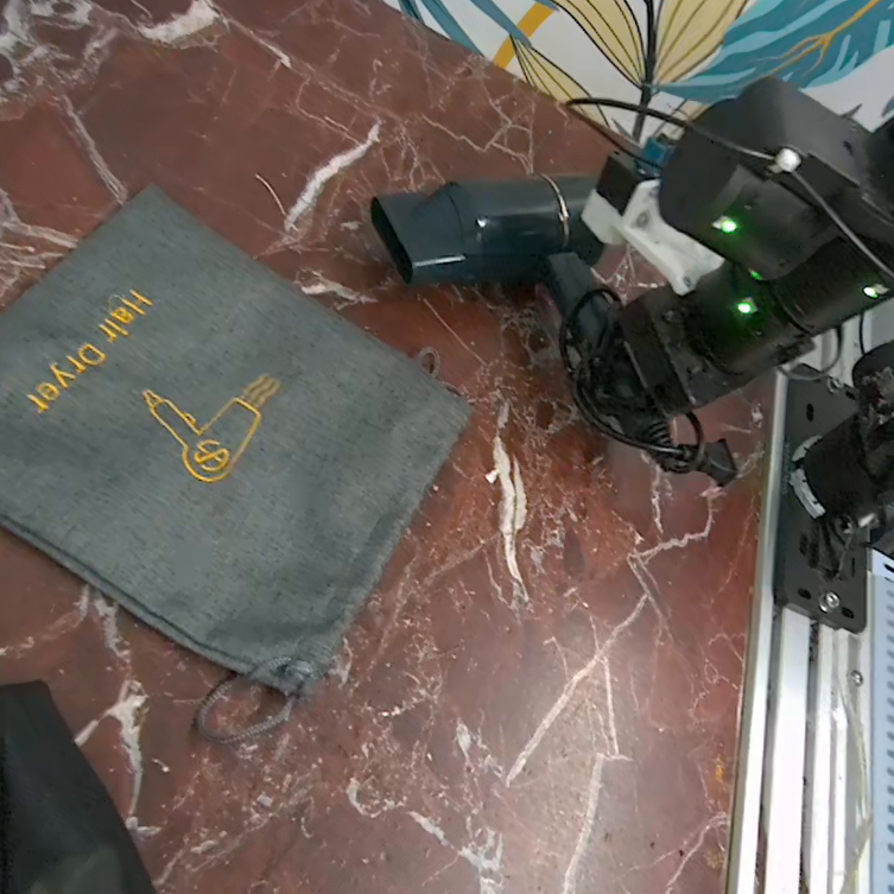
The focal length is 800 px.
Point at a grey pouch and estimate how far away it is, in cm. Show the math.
Position in the image: (172, 420)
Edges: (2, 311), (389, 552)
Size in the image = √((389 − 2)² + (552 − 311)²) = 456 px
Real size ≈ 24.7 cm
Distance = focal length × real size ÷ size in the image = 800 × 24.7 ÷ 456 = 43.3 cm
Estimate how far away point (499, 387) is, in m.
0.548
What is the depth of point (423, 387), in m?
0.504
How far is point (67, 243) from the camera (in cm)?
47.7
